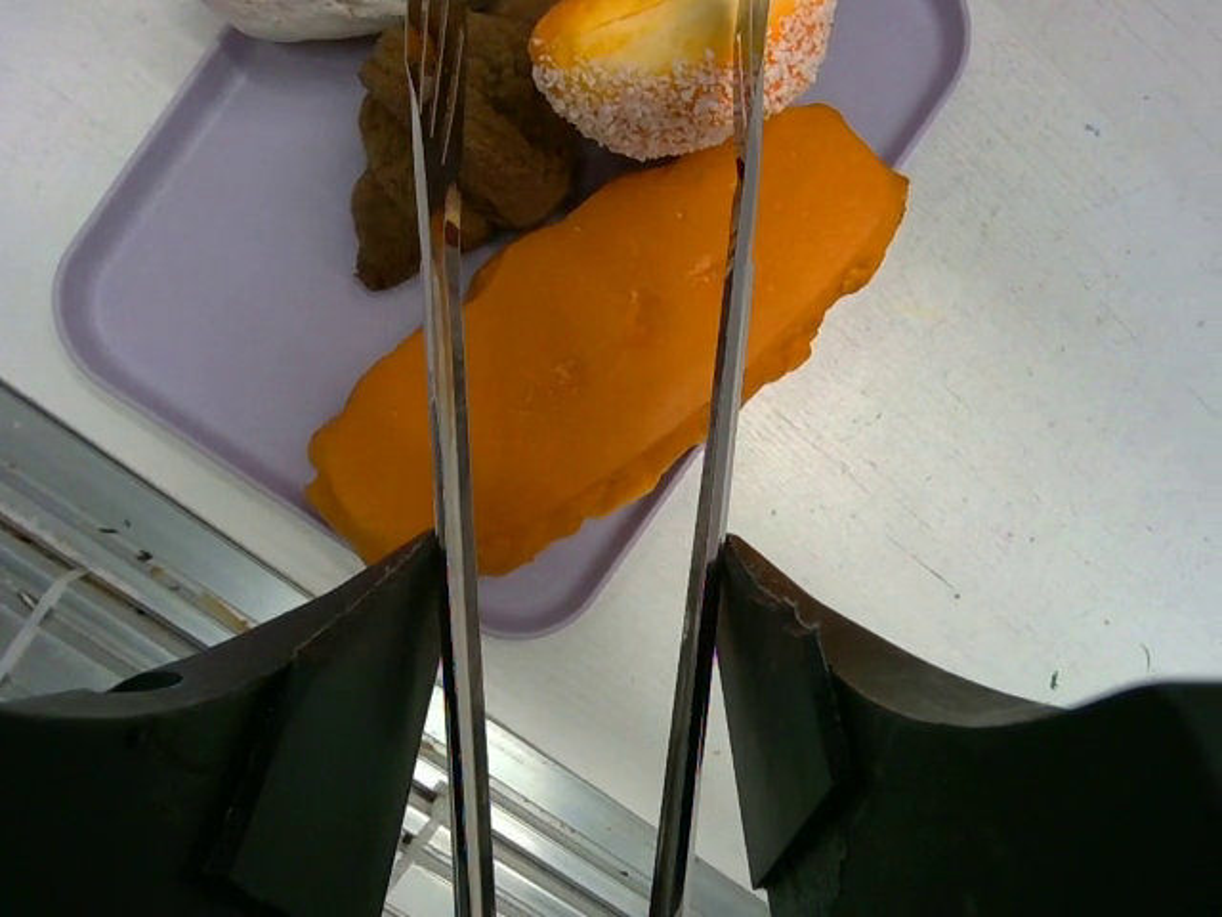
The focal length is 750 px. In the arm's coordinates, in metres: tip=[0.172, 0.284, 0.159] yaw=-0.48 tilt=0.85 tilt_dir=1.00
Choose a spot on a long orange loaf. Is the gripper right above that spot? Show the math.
Long orange loaf: pixel (592, 316)
Where the gripper would land: (563, 507)
Gap right in the image ≈ 0.009 m
Gap up in the image ≈ 0.062 m
Image right, in the arm's axes = (cos(yaw), sin(yaw)) = (cos(-0.48), sin(-0.48)) = (0.887, -0.462)
Image up, in the arm's axes = (-sin(yaw), cos(yaw)) = (0.462, 0.887)
Move = gap right × image right + gap up × image up = 0.009 × (0.887, -0.462) + 0.062 × (0.462, 0.887) = (0.037, 0.051) m
New position = tip + move = (0.172, 0.284) + (0.037, 0.051) = (0.209, 0.335) m
Length of the move = √(0.037² + 0.051²) = 0.063 m
Lined up (within 0.02 m)? 0.063 ≥ 0.02, so no
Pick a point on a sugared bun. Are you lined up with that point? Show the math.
Sugared bun: pixel (634, 71)
Where the gripper would land: (563, 507)
Gap right in the image ≈ 0.016 m
Gap up in the image ≈ 0.115 m
Image right, in the arm's axes = (cos(yaw), sin(yaw)) = (cos(-0.48), sin(-0.48)) = (0.887, -0.462)
Image up, in the arm's axes = (-sin(yaw), cos(yaw)) = (0.462, 0.887)
Move = gap right × image right + gap up × image up = 0.016 × (0.887, -0.462) + 0.115 × (0.462, 0.887) = (0.067, 0.095) m
New position = tip + move = (0.172, 0.284) + (0.067, 0.095) = (0.239, 0.379) m
Length of the move = √(0.067² + 0.095²) = 0.116 m
Lined up (within 0.02 m)? 0.116 ≥ 0.02, so no
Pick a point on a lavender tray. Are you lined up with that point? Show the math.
Lavender tray: pixel (210, 300)
Where the gripper would land: (563, 507)
Gap right in the image ≈ -0.126 m
Gap up in the image ≈ 0.072 m
Image right, in the arm's axes = (cos(yaw), sin(yaw)) = (cos(-0.48), sin(-0.48)) = (0.887, -0.462)
Image up, in the arm's axes = (-sin(yaw), cos(yaw)) = (0.462, 0.887)
Move = gap right × image right + gap up × image up = -0.126 × (0.887, -0.462) + 0.072 × (0.462, 0.887) = (-0.078, 0.122) m
New position = tip + move = (0.172, 0.284) + (-0.078, 0.122) = (0.094, 0.406) m
Length of the move = √((-0.078)² + 0.122²) = 0.145 m
Lined up (within 0.02 m)? 0.145 ≥ 0.02, so no
